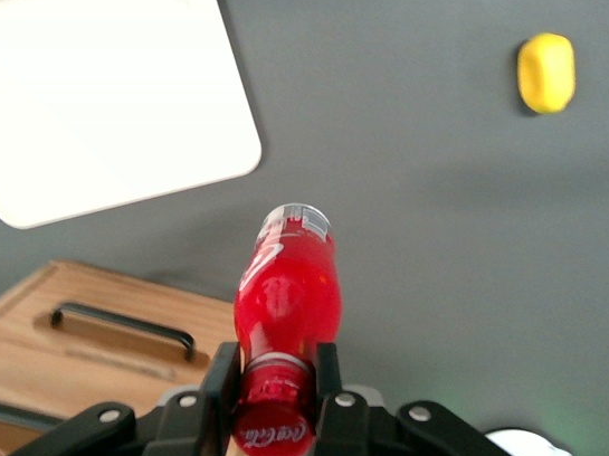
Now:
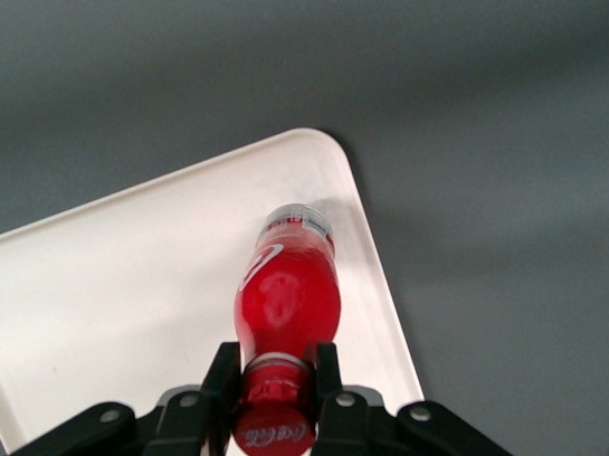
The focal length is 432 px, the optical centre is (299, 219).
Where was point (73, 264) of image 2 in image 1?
[10, 31]
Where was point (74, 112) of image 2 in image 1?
out of view
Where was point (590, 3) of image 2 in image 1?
out of view
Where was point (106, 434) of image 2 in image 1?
on the gripper
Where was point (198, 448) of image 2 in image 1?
on the gripper
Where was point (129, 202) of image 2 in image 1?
out of view
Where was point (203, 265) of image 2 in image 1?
[107, 35]
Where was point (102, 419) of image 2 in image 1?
on the gripper
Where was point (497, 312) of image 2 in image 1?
[310, 80]
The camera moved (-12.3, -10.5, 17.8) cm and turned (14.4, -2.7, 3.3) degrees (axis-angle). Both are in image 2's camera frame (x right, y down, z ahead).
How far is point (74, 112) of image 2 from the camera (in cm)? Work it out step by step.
In image 1: out of view, so can't triangulate
Depth ≈ 34.0 cm
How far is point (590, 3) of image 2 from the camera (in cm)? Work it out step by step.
In image 1: out of view, so can't triangulate
Depth ≈ 29.4 cm
